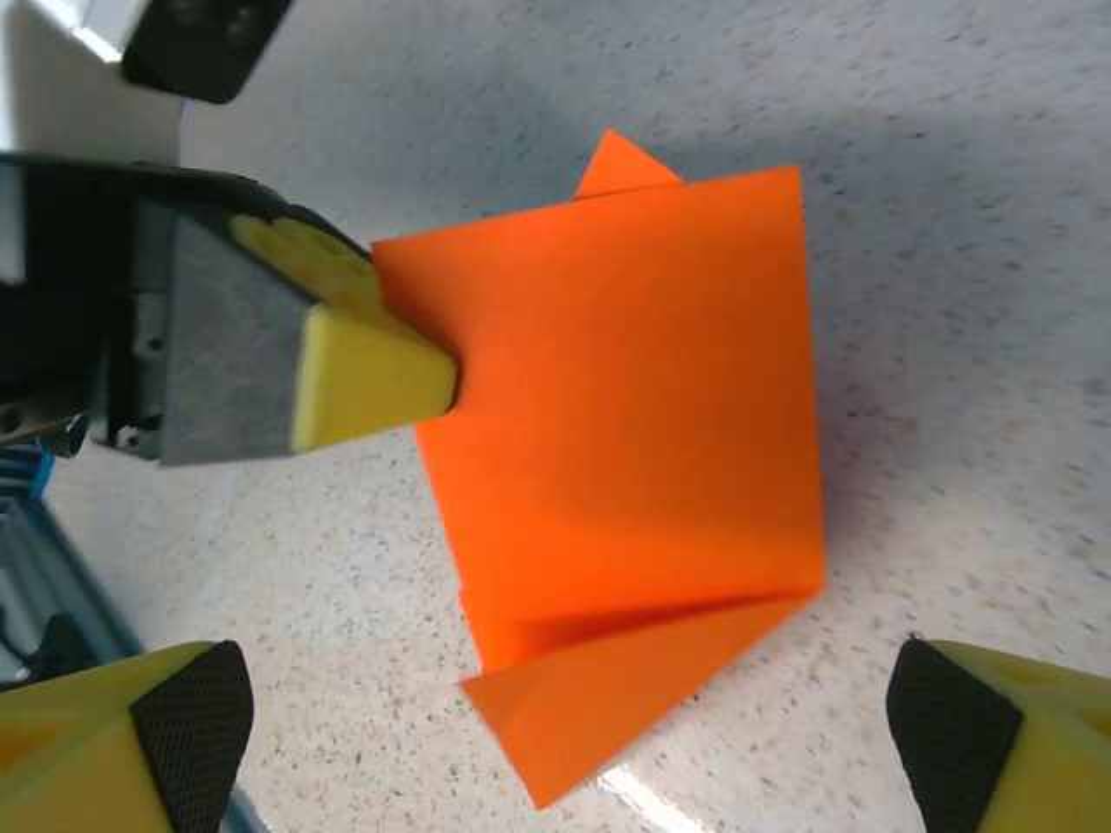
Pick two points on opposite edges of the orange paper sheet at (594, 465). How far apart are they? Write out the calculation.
True span ≈ 9.6 cm
Opposite edges: (438, 498), (814, 419)
Apparent span = √((814 - 438)² + (498 - 419)²) = 384 px
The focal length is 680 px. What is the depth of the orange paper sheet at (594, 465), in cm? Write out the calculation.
Distance from the camera = focal length · true span / apparent span = 680 · 9.6 / 384 = 17.0 cm
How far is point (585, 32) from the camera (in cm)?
31.0
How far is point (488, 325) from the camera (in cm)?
16.2
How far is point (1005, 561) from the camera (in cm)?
17.3
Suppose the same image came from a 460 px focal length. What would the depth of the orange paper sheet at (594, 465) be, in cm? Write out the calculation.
Distance from the camera = focal length · true span / apparent span = 460 · 9.6 / 384 = 11.5 cm
